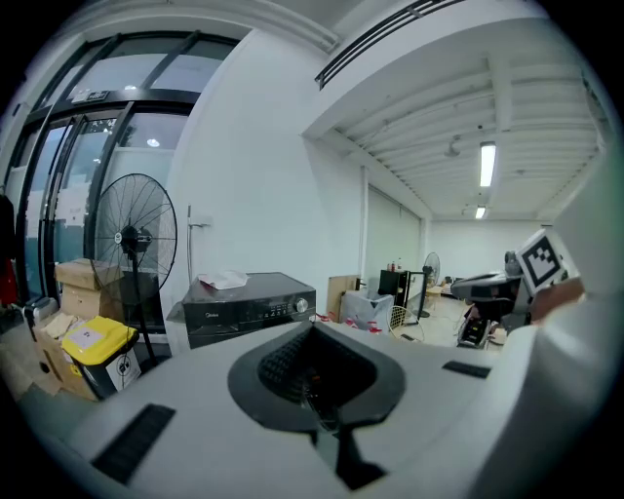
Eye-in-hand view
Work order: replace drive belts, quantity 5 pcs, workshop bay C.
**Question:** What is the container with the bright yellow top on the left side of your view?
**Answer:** A bin with a yellow lid

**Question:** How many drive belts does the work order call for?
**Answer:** The work order calls for 5 drive belts.

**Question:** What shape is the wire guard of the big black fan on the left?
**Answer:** The fan's wire guard is round.

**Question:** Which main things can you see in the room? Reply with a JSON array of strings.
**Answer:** ["standing fan", "cardboard boxes", "bin with yellow lid", "Midea machine", "glass doors", "ceiling lights", "black-and-white square marker"]

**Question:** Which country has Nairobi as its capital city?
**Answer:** Kenya

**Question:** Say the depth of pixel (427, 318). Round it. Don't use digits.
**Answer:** Two hundred sixty-six centimetres.

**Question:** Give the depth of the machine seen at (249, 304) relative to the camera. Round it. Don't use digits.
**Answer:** Fifty-five centimetres.

